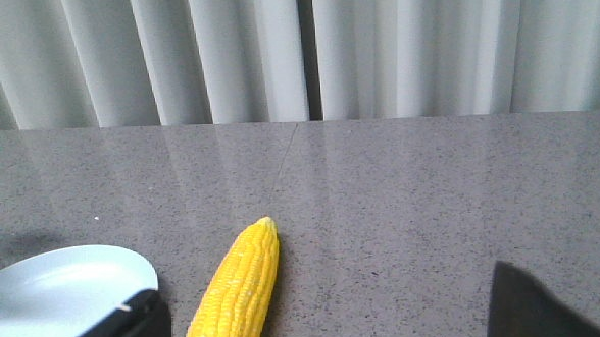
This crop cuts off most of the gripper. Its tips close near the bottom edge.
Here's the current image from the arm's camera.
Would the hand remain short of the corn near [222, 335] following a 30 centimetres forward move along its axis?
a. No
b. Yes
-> a.
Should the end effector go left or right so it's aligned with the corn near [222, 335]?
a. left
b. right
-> a.
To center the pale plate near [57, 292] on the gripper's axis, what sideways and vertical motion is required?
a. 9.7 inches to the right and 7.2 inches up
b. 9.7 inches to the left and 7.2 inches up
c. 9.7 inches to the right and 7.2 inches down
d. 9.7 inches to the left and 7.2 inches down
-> d.
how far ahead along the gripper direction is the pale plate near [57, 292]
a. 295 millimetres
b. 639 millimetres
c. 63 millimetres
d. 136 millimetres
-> a.
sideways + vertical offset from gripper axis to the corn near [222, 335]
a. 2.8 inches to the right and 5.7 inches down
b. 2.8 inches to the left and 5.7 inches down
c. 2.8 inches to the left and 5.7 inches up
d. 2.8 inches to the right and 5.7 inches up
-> b.
